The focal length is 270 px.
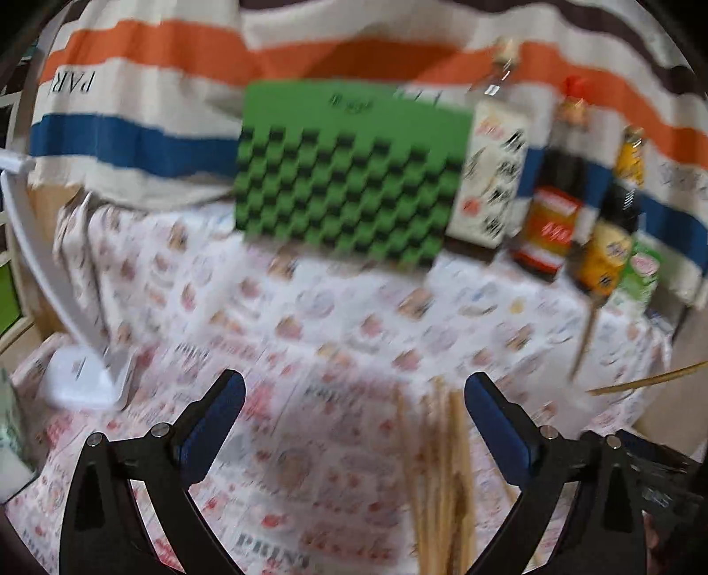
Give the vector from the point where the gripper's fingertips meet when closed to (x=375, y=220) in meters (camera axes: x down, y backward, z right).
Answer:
(-0.091, -0.070, 0.018)

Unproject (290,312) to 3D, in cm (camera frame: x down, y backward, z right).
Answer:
(1.8, -27.2, -6.3)

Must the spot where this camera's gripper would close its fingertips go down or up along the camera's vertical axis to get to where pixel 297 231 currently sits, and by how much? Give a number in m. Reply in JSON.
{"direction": "up", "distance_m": 0.086}

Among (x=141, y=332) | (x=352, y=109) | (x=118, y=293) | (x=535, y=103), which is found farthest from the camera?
(x=141, y=332)

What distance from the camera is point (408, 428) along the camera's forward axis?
0.24 meters

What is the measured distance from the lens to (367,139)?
0.555 ft

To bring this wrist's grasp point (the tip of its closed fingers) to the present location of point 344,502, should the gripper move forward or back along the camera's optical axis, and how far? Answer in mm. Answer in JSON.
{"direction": "forward", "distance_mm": 31}

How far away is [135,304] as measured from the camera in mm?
305

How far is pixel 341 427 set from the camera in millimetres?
228

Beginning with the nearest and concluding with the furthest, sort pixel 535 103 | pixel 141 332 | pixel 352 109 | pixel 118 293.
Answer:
pixel 352 109 < pixel 535 103 < pixel 118 293 < pixel 141 332

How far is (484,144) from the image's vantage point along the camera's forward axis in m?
0.20

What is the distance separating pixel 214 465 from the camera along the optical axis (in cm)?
16.3

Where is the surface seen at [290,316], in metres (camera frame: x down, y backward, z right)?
(0.022, -0.274, -0.064)

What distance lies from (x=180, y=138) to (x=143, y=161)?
0.188ft

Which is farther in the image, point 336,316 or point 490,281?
point 336,316

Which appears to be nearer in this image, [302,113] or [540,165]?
[302,113]

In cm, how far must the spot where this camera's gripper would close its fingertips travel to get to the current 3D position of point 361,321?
14.0

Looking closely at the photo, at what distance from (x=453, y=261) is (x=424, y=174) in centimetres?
9.7

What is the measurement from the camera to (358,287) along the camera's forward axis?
0.826 feet

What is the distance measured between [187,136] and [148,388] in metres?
0.27

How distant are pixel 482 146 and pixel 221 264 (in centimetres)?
27.9

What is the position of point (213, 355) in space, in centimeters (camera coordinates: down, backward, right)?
(6.8, -27.3, -15.7)

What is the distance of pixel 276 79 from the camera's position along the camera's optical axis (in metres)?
0.21

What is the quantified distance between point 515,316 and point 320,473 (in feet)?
0.78

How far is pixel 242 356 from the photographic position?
0.28 m

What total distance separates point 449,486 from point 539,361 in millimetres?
190

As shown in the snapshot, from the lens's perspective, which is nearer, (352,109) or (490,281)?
(352,109)
